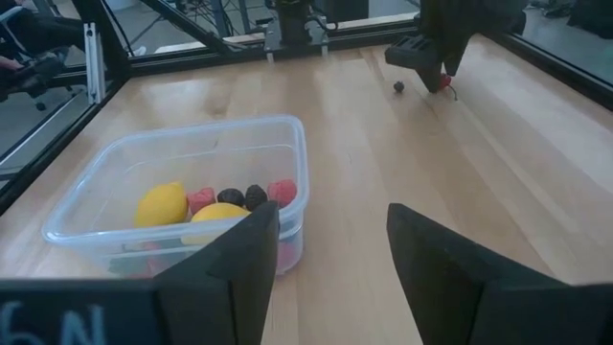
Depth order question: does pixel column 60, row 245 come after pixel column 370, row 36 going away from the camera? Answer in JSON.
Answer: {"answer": false}
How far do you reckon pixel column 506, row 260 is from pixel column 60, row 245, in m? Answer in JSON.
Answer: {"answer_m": 0.226}
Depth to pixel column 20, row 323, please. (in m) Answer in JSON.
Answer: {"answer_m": 0.037}
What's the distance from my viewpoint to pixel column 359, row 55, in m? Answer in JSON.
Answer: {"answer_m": 0.573}
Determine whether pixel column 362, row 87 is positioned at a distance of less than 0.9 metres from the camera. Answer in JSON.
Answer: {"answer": true}
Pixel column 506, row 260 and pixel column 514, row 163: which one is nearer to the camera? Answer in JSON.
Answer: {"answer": "pixel column 506, row 260"}
